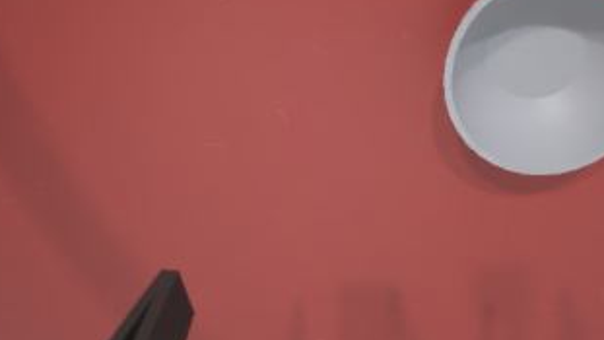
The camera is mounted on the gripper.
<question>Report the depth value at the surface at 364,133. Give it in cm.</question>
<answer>Looks like 23.7 cm.</answer>
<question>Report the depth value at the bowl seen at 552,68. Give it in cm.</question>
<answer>Looks like 19.7 cm.</answer>
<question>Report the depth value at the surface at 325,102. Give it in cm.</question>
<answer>Looks like 23.0 cm.</answer>
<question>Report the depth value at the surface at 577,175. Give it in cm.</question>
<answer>Looks like 23.2 cm.</answer>
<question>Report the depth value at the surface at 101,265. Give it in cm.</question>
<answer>Looks like 32.7 cm.</answer>
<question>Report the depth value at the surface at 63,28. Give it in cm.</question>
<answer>Looks like 22.3 cm.</answer>
